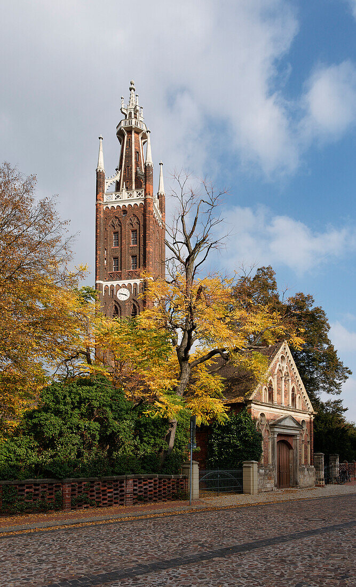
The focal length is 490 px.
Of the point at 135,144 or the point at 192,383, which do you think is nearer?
the point at 192,383

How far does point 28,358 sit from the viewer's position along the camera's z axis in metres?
15.3

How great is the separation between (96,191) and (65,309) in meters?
45.0

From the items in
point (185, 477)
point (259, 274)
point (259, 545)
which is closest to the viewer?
point (259, 545)

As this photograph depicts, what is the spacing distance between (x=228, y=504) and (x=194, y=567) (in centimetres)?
1079

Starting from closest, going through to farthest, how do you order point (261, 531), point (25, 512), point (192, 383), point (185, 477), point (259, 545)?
point (259, 545)
point (261, 531)
point (25, 512)
point (185, 477)
point (192, 383)

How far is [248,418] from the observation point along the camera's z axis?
82.1 ft

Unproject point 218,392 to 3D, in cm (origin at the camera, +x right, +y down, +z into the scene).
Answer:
(175, 433, 2155)

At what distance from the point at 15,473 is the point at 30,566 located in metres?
7.42

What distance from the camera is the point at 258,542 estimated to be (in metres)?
9.74

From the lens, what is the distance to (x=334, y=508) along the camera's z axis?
665 inches

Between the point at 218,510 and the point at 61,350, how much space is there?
761 centimetres

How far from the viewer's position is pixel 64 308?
1681cm

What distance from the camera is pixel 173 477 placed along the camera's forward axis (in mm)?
18828

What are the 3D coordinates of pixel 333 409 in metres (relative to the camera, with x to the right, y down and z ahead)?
(12.64, 9.41, 39.97)

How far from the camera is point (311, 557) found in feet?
27.7

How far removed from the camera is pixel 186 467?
19.5m

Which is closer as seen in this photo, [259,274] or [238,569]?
[238,569]

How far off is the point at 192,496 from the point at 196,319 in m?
6.86

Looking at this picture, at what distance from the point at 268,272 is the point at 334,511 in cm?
2618

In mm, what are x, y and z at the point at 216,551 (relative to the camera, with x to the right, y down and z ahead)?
(702, 4651, 8883)

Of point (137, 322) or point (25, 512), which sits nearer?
point (25, 512)

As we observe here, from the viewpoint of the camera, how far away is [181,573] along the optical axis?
7324 mm
